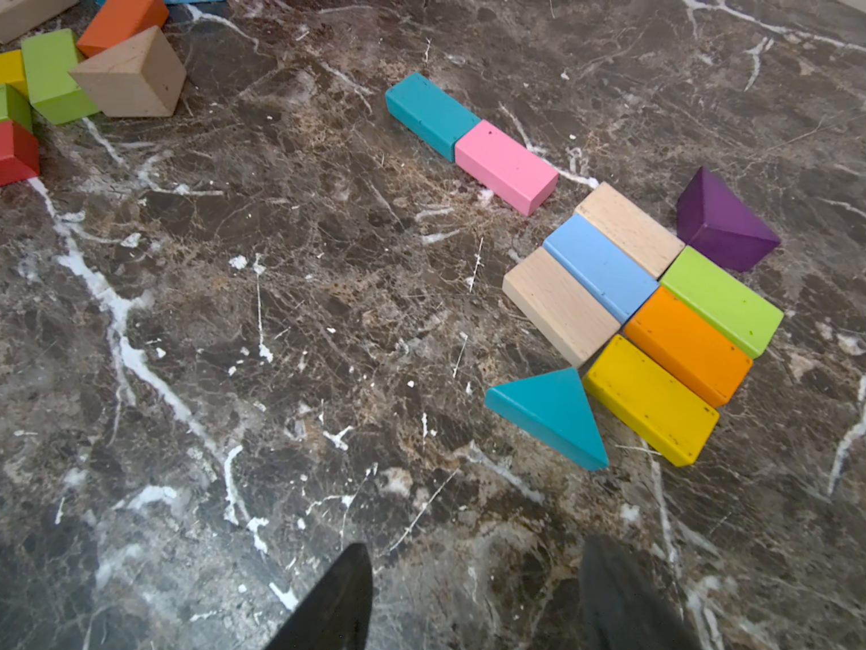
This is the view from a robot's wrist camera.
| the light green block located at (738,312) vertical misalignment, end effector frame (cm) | up 0.9 |
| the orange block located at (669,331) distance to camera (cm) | 19.7 |
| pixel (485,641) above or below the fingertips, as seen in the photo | below |
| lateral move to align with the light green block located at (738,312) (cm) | right 13.5 |
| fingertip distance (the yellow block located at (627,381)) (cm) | 12.1 |
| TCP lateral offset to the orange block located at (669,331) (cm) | right 9.6 |
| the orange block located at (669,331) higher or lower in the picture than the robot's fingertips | higher |
